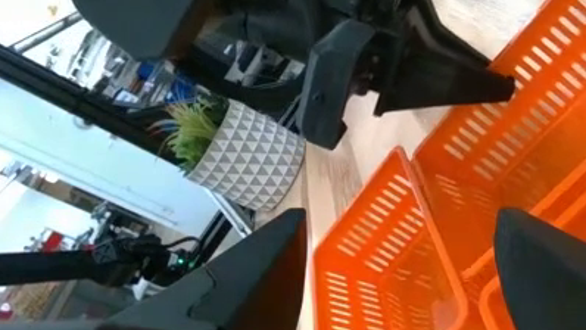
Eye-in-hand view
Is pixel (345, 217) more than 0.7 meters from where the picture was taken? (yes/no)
no

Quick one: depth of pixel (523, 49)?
0.26 meters.

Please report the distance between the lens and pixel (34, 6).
It's roughly 3.63 meters from the lens.

